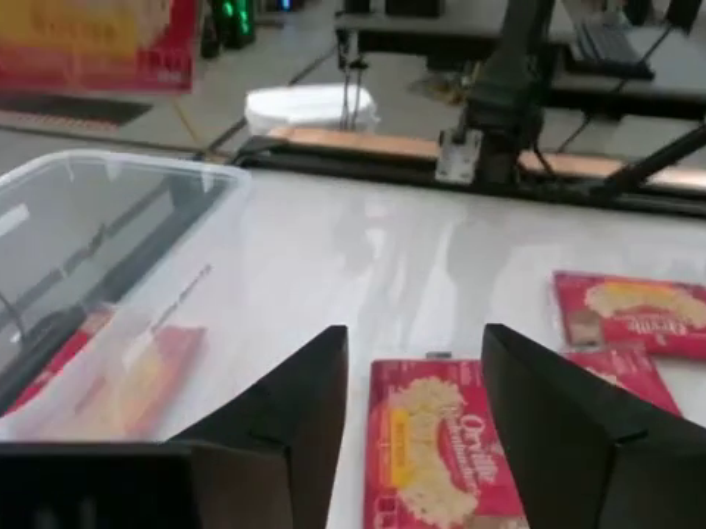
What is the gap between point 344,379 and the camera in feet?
0.32

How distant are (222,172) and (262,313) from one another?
0.503ft

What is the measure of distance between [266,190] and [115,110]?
3.29 meters

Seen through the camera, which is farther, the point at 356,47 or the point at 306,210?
the point at 356,47

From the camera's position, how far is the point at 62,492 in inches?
1.43

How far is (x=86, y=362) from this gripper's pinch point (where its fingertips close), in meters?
0.18

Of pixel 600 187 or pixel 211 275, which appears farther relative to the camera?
pixel 600 187

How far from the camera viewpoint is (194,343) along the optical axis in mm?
353

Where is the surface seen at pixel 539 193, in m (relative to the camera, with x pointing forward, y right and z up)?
(0.638, 0.253, 0.097)

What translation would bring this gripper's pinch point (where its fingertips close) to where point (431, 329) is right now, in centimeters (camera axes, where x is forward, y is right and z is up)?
(34.0, 6.0, -4.2)

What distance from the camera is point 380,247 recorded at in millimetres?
557

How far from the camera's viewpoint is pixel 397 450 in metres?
0.34

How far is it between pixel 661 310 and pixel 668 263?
0.383ft

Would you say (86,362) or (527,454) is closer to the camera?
(527,454)

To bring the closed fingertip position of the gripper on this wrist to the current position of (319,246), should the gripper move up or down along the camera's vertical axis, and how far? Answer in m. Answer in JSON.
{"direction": "up", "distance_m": 0.042}

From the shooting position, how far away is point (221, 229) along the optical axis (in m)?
0.33

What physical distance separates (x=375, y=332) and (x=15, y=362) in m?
0.29

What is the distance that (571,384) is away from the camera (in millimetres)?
72

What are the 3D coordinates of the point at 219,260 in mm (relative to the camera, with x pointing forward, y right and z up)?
(352, -97, 3)

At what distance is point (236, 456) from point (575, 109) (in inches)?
40.09

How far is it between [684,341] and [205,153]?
2807 mm

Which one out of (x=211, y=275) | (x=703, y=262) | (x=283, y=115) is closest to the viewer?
(x=211, y=275)

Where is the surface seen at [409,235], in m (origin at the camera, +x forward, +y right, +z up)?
(0.577, 0.069, 0.035)

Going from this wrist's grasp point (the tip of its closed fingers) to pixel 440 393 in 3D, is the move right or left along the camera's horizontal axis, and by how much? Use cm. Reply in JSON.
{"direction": "right", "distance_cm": 5.4}

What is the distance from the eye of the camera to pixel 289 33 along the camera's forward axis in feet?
17.68

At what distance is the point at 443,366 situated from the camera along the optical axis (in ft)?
1.29

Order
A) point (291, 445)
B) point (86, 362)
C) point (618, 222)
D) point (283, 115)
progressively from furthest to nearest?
point (283, 115) > point (618, 222) > point (86, 362) > point (291, 445)
